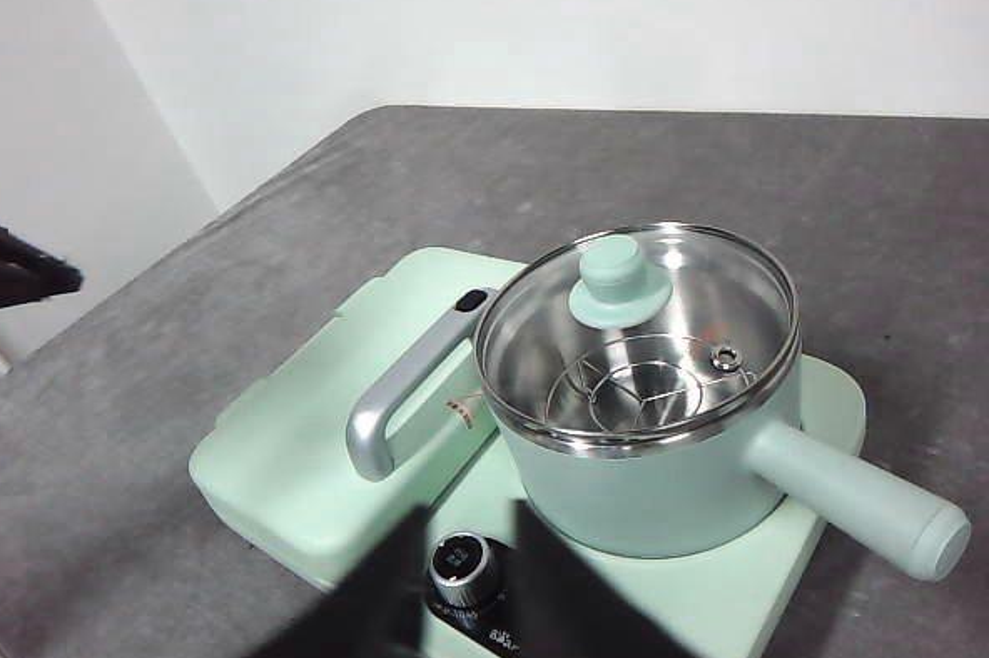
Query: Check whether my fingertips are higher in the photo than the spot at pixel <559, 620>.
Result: Yes
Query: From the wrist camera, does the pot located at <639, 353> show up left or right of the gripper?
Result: Right
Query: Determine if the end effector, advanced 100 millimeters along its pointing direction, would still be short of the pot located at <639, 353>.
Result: Yes
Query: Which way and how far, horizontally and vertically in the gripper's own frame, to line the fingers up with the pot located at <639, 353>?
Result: 82 millimeters right, then 61 millimeters down
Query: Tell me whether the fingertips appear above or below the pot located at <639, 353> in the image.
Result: Below
